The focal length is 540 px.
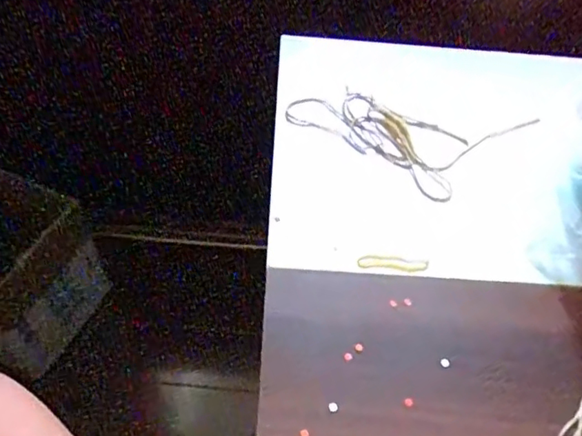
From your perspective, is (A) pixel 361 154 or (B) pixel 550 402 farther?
(A) pixel 361 154

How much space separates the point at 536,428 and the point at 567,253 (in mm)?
147

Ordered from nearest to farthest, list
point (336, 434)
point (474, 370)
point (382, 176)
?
point (336, 434), point (474, 370), point (382, 176)

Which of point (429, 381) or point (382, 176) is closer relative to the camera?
point (429, 381)

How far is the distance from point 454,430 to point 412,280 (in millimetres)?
109

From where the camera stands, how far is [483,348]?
377 mm

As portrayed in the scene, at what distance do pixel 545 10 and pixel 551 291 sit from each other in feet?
2.222

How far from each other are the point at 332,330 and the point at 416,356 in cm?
6.0

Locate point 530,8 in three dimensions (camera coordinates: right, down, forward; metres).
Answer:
(0.397, -0.346, 0.889)

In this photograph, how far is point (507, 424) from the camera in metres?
0.344

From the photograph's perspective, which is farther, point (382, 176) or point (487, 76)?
point (487, 76)

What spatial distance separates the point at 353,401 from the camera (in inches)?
13.61

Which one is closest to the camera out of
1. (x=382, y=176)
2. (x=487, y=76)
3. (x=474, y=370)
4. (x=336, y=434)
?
(x=336, y=434)

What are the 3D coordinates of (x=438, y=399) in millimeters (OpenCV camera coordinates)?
(97, 119, 354)

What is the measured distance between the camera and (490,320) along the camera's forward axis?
0.392 meters

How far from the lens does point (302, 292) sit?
15.49 inches

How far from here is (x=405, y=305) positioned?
0.391 meters

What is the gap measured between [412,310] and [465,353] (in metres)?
0.046

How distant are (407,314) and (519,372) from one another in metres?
0.083

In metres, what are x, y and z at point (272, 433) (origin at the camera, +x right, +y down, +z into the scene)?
(-0.012, 0.132, 0.330)

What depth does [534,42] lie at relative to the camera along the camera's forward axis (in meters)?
0.946

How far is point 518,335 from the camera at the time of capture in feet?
1.263

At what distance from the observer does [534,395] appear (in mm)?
357
